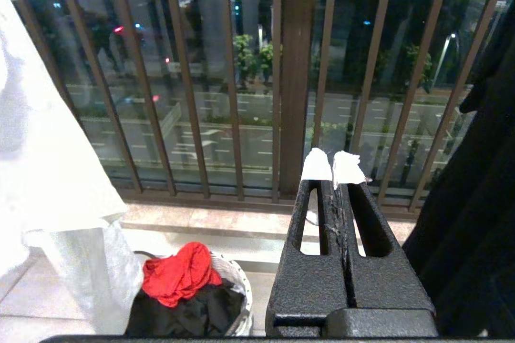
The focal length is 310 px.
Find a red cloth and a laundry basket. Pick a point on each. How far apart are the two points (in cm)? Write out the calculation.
Red cloth: at (179, 273), depth ≈ 84.0 cm
Laundry basket: at (238, 286), depth ≈ 84.3 cm
Gap in the image plane ≈ 16.6 cm
Depth gap = 84.3 − 84.0 = 0.3 cm
Total distance = √(gap in the image plane² + depth gap²) = √(16.6² + 0.3²) = 16.6 cm
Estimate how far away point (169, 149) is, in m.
1.056
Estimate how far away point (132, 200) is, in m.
1.130
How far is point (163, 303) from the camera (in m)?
0.815
